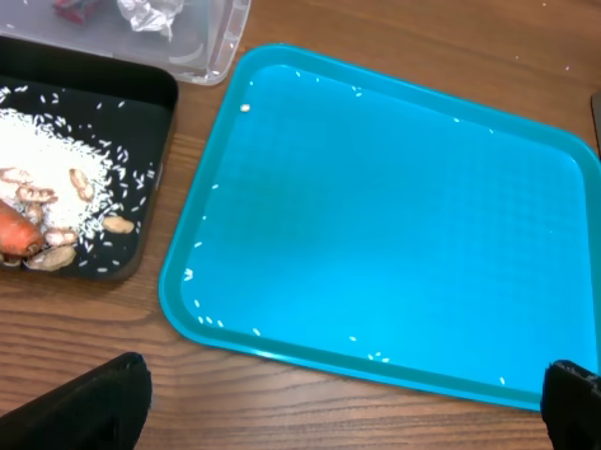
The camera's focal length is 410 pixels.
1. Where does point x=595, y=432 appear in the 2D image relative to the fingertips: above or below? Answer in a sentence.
Point x=595, y=432 appears below the fingertips in the 2D image.
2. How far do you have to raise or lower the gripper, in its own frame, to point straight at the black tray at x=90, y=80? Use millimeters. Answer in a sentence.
The up/down offset of the black tray at x=90, y=80 from the tool axis, in the gripper's own frame, is 32 millimeters up.
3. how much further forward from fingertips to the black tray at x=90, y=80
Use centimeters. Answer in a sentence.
To be level with the black tray at x=90, y=80, the gripper must still advance 30.6 centimeters.
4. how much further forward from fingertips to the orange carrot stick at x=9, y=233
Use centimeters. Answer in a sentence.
To be level with the orange carrot stick at x=9, y=233, the gripper must still advance 17.9 centimeters.
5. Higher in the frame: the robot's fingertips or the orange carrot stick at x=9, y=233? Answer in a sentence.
The orange carrot stick at x=9, y=233 is higher in the frame.
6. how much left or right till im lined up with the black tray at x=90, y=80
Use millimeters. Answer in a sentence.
The left-right offset of the black tray at x=90, y=80 with respect to the end effector is 225 millimeters left.
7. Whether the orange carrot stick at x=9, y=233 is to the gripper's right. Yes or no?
No
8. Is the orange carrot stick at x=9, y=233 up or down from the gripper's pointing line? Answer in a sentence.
In the gripper's own frame, pointing straight at the orange carrot stick at x=9, y=233 requires the gripper to move down.
